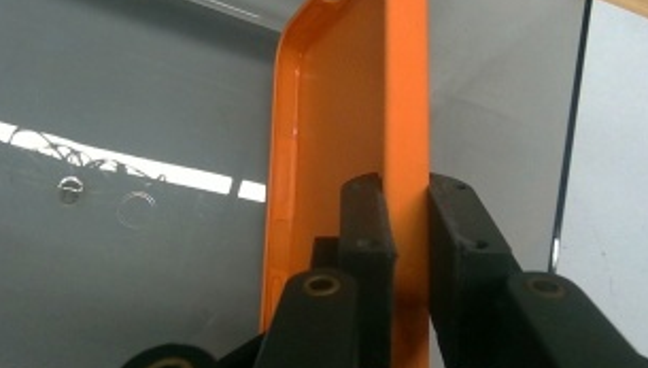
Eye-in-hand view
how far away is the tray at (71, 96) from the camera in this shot About 16.8 cm.
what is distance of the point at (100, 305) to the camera About 15.6 cm.
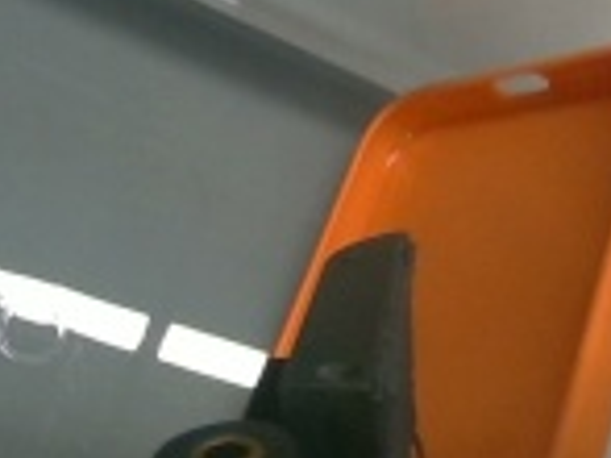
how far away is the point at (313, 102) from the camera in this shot About 21.1 cm.
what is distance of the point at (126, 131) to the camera About 20.2 cm.
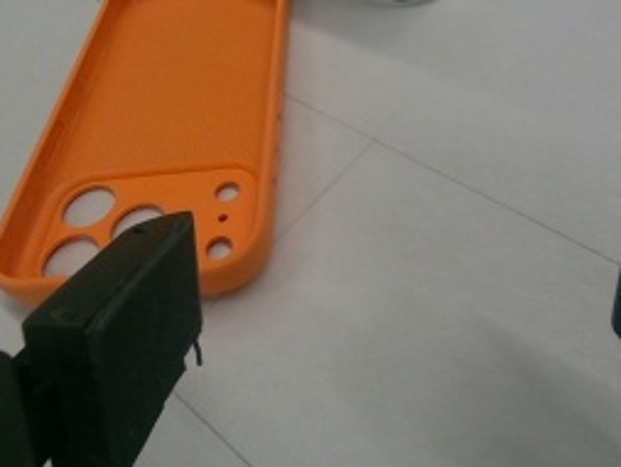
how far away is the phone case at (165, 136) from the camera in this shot About 18.1 cm.
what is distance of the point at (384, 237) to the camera About 15.0 cm.
